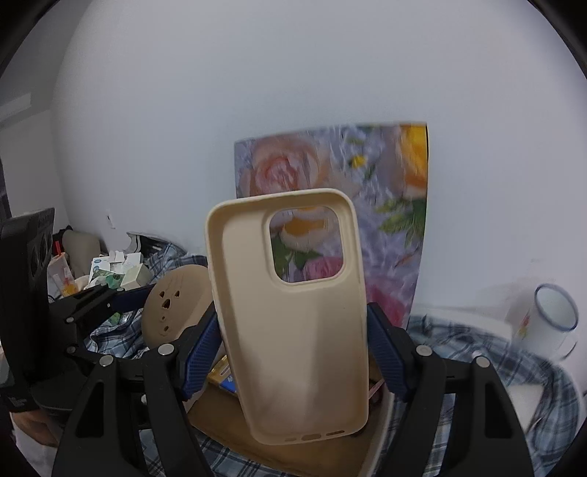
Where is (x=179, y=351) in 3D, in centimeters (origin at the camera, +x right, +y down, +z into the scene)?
(-4.5, 4.2, 7.4)

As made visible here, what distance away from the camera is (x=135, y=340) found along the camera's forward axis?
1.025ft

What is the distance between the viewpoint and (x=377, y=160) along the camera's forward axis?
24.4 cm

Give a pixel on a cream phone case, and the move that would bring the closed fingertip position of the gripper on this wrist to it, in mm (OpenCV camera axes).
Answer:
(294, 316), offset (-1, -3, -26)

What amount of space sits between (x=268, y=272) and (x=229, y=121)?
1.128 feet

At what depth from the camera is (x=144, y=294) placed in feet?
0.542

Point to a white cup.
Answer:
(547,319)

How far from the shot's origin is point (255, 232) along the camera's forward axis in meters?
0.104

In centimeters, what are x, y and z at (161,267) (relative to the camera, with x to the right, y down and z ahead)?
(-30.1, 5.1, 45.2)

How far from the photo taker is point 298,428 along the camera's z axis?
0.334 ft

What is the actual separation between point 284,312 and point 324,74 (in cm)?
31.1

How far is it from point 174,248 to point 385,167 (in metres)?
0.487

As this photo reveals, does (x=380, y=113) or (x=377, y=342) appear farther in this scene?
(x=380, y=113)

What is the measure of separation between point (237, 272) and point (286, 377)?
5.9 centimetres

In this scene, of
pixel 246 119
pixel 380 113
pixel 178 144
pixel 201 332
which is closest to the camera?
pixel 201 332

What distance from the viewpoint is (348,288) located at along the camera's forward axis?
0.104m

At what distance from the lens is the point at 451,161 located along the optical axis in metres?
0.232

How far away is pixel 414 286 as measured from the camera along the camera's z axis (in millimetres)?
260

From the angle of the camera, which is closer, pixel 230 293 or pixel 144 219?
pixel 230 293
